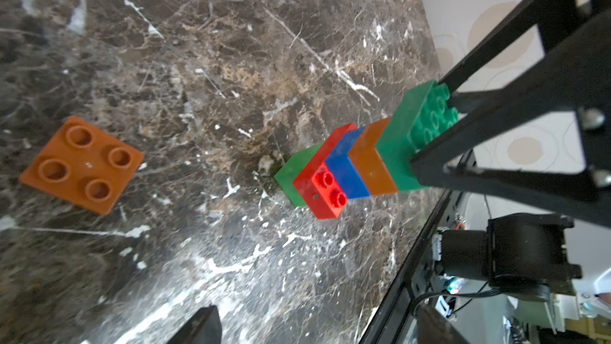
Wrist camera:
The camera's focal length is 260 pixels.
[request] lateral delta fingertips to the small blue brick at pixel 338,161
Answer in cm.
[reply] 1.4 cm right
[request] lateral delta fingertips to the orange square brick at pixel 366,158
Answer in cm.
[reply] 2.8 cm right
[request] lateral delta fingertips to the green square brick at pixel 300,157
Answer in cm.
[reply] 1.3 cm left
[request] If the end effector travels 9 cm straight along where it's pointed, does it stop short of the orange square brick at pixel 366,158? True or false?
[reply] false
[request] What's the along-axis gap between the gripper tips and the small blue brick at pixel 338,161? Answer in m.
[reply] approximately 0.082 m
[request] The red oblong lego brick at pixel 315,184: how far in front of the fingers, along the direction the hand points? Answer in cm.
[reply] approximately 7.7 cm
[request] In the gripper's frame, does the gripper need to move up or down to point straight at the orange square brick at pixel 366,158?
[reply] up
